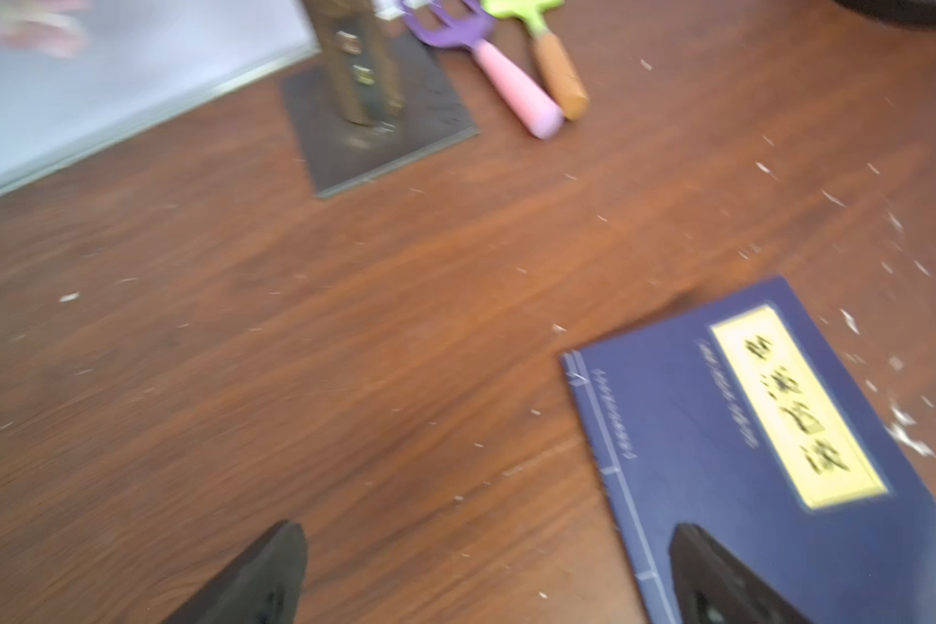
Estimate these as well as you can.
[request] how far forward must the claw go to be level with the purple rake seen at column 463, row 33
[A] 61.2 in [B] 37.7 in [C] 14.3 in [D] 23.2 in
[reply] C
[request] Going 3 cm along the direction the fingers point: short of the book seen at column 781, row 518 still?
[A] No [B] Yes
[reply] B
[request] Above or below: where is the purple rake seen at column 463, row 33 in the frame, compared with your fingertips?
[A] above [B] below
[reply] A
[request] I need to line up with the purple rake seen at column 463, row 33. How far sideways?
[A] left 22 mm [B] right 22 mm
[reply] A
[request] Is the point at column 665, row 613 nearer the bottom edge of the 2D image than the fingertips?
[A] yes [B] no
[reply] A
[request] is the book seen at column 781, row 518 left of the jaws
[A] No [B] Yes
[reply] A
